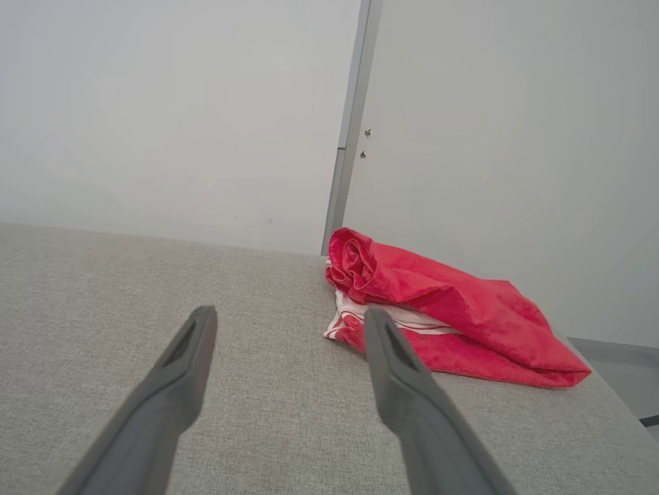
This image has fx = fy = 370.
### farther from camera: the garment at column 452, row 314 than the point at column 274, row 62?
no

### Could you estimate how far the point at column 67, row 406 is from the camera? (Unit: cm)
around 20.6 centimetres

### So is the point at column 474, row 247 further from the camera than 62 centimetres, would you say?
yes

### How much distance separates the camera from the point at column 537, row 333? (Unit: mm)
around 337 millimetres

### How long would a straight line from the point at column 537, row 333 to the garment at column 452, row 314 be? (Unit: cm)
around 8.1 centimetres

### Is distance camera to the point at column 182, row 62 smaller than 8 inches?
no

